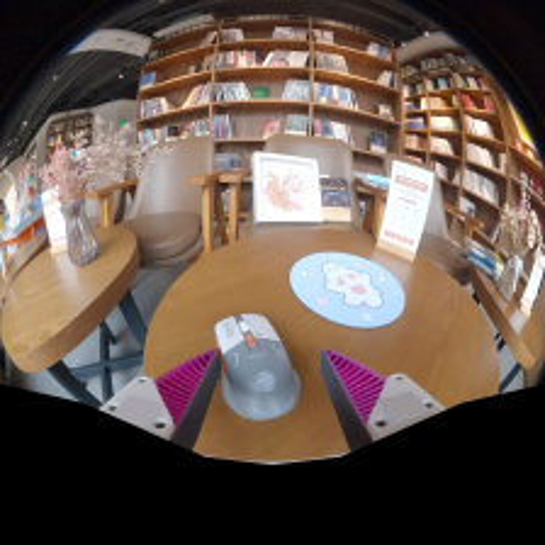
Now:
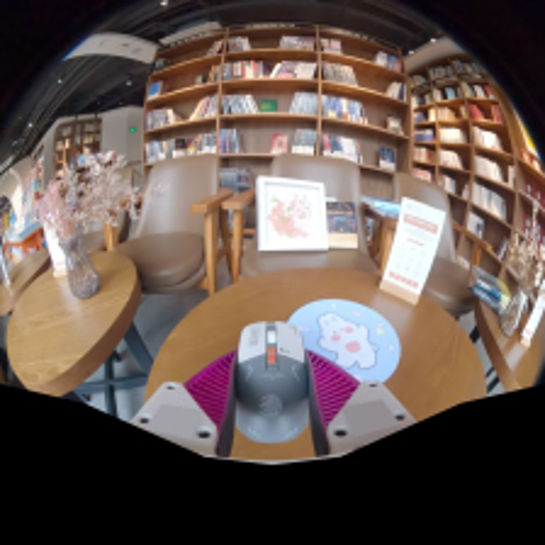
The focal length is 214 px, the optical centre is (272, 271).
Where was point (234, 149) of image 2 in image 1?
[227, 135]
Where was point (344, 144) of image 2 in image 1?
[335, 129]
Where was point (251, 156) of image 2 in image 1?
[244, 141]
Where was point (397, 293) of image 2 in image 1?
[394, 250]
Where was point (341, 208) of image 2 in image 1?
[334, 183]
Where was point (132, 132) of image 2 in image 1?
[123, 125]
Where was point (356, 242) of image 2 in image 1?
[349, 215]
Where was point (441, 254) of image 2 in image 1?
[434, 230]
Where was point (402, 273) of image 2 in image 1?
[397, 231]
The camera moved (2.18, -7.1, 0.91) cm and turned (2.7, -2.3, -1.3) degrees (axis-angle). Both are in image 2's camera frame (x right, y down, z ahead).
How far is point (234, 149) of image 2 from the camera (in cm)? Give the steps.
Match in image 1: (227, 135)
Lens distortion: too large to triangulate
Depth ~ 160.6 cm
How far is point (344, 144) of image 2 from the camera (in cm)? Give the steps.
Match in image 1: (335, 129)
Lens distortion: too large to triangulate
Depth ~ 149.7 cm
